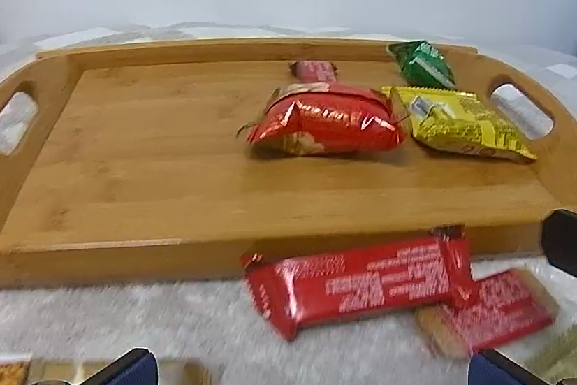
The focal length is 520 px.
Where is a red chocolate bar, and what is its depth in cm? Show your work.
Position in the image: (297, 293)
Edges: (253, 300), (468, 269)
Apparent size = √((468 − 253)² + (300 − 269)²) = 217 px
True size ≈ 9.0 cm
Depth = focal length × true size ÷ apparent size = 520 × 9.0 ÷ 217 = 21.6 cm
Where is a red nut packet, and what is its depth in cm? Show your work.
Position in the image: (309, 119)
Edges: (259, 121), (396, 115)
Apparent size = √((396 − 259)² + (121 − 115)²) = 137 px
True size ≈ 7.3 cm
Depth = focal length × true size ÷ apparent size = 520 × 7.3 ÷ 137 = 27.7 cm
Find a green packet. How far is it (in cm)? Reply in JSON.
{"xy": [421, 62], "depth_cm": 34.8}
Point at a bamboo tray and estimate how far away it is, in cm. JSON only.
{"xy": [130, 176], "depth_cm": 26.6}
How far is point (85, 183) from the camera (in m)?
0.258
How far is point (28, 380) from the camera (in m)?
0.172
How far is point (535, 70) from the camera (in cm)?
52.6
